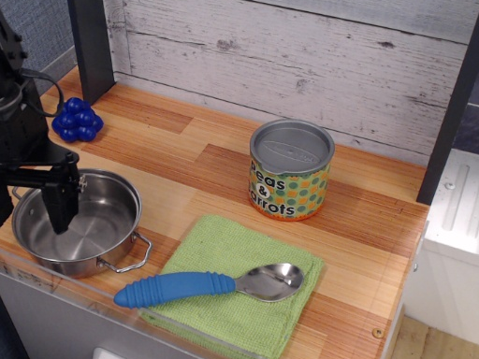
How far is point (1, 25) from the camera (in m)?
0.34
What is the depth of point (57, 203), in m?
0.41
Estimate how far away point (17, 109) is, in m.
0.38
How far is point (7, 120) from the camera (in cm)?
37.4
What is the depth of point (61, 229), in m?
0.42
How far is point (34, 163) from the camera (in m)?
0.39
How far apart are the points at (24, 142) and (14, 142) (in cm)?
1.3
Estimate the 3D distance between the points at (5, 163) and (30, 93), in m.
0.05
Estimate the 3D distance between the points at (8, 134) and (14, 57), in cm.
5.0
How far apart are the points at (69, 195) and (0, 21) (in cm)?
12.8
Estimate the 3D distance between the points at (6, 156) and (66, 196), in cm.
5.0
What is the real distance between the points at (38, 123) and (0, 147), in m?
0.04
